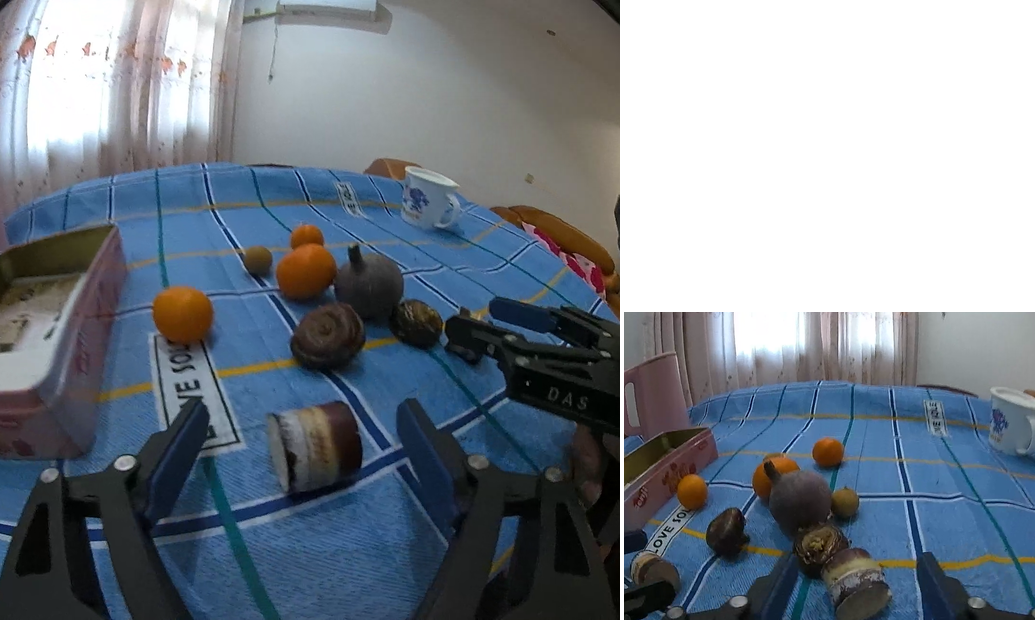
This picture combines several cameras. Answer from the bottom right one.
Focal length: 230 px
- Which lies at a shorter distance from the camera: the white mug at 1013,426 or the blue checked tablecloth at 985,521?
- It looks like the blue checked tablecloth is nearer.
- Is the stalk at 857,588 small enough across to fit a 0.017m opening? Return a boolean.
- False
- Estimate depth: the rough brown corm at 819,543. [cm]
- 14cm from the camera.
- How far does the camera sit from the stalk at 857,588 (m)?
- Depth: 0.11m.
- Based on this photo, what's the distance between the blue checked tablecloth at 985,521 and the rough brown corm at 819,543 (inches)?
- approx 6in
